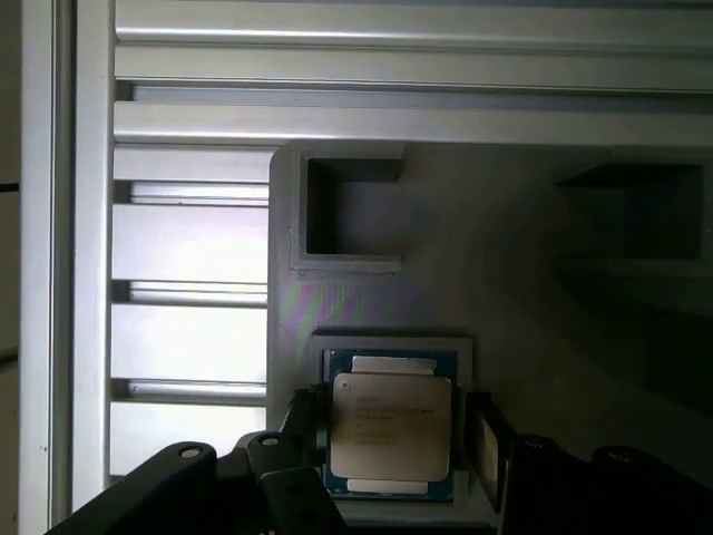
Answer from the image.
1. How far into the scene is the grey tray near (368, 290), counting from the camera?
The grey tray near (368, 290) has a depth from the camera of 166mm.
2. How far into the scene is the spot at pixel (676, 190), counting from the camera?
The spot at pixel (676, 190) has a depth from the camera of 137mm.
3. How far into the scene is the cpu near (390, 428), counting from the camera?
The cpu near (390, 428) has a depth from the camera of 154mm.
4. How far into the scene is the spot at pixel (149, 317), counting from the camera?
The spot at pixel (149, 317) has a depth from the camera of 174mm.
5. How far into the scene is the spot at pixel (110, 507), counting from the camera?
The spot at pixel (110, 507) has a depth from the camera of 78mm.
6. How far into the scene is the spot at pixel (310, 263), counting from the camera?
The spot at pixel (310, 263) has a depth from the camera of 128mm.
